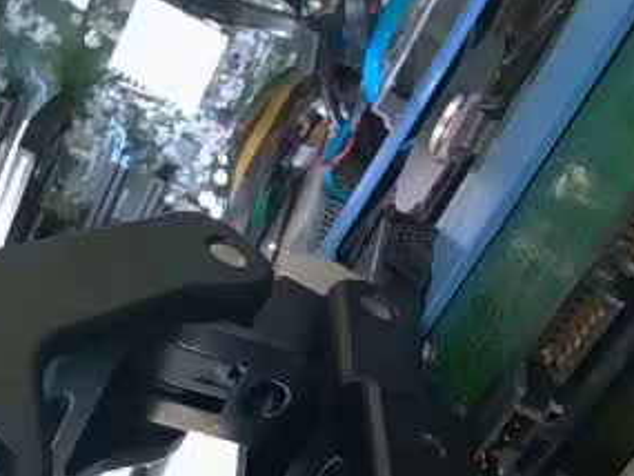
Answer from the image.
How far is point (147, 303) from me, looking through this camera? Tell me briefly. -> It's roughly 3.8 inches from the lens.
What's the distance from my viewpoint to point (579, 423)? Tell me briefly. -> Point (579, 423) sits about 3.9 inches away.
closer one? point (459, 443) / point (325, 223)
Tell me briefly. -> Going with point (459, 443).
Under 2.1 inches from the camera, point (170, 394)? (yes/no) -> No.
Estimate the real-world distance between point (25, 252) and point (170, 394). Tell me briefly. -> That's roughly 1.0 inches.
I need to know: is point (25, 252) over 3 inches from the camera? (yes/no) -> Yes.
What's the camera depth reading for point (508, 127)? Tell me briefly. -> Approximately 5.3 inches.
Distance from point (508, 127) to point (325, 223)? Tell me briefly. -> 8.7 inches or so.
